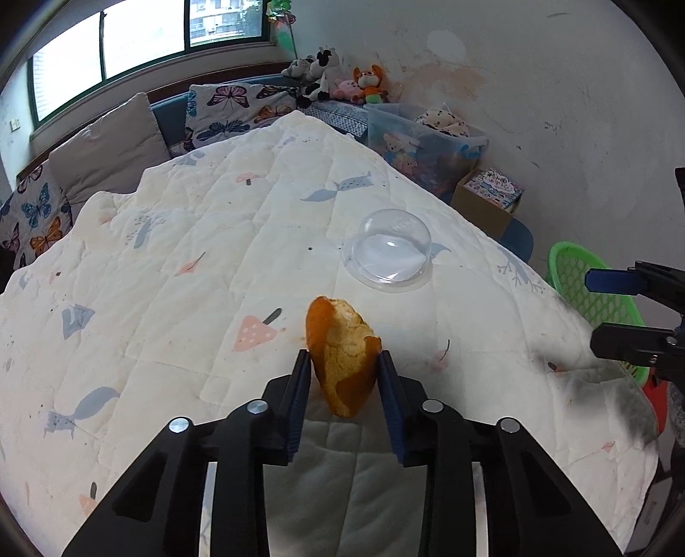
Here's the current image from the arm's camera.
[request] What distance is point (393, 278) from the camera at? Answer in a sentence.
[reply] I'd say 18.8 cm.
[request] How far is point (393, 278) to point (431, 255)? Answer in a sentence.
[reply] The distance is about 4.7 cm.
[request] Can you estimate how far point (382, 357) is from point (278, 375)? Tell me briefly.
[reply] About 6.0 cm.
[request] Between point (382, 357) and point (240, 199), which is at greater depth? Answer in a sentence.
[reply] Point (240, 199) is more distant.
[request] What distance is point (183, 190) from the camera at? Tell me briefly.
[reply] Roughly 25.2 cm from the viewpoint.
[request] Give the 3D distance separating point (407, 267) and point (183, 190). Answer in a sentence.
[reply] They're about 26.2 cm apart.
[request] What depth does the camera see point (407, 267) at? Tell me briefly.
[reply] Approximately 19.7 cm.
